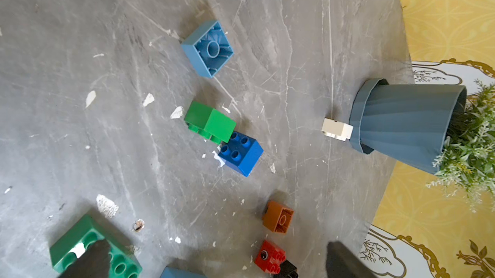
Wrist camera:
The remaining forward travel before the fingers are even with the green brick at (207, 122) is 120 millimeters.
Measured from the fingertips, the light blue lego brick at (207, 48) is 158 millimeters away.
The side offset from the fingertips to the green brick at (207, 122) works out to 4 millimeters left.
